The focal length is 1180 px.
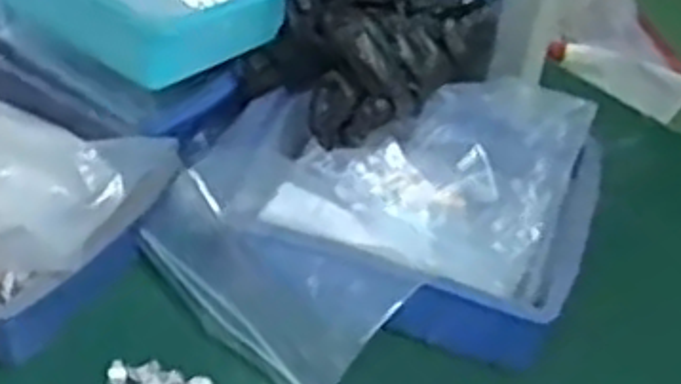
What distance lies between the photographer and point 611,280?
988mm

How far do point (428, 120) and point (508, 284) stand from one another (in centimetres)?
14.2

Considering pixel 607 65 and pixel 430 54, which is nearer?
pixel 430 54

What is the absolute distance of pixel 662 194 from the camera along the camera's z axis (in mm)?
948

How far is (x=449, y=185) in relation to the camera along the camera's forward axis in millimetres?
869

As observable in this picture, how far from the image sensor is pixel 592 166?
2.790 feet

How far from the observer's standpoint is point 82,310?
0.786 m

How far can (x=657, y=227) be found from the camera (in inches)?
37.58

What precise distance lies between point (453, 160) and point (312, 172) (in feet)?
0.342

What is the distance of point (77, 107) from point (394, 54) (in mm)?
236

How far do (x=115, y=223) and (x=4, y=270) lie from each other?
0.294ft

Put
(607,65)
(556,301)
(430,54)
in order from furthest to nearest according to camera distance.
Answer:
(607,65), (430,54), (556,301)

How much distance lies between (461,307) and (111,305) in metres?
0.234

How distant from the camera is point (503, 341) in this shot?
2.512 feet

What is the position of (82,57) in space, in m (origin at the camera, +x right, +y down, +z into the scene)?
(-0.190, -0.099, 0.862)

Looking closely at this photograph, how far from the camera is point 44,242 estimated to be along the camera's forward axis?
0.756 metres

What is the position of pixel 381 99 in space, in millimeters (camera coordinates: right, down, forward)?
(28, -63, 807)

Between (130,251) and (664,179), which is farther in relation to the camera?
(664,179)

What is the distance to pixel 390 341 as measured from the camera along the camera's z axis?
2.581 ft

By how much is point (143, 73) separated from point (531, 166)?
284mm

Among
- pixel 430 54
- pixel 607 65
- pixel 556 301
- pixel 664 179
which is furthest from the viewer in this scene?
pixel 607 65

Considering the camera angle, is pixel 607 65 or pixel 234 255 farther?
pixel 607 65

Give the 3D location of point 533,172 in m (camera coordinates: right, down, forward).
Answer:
(0.137, -0.014, 0.852)
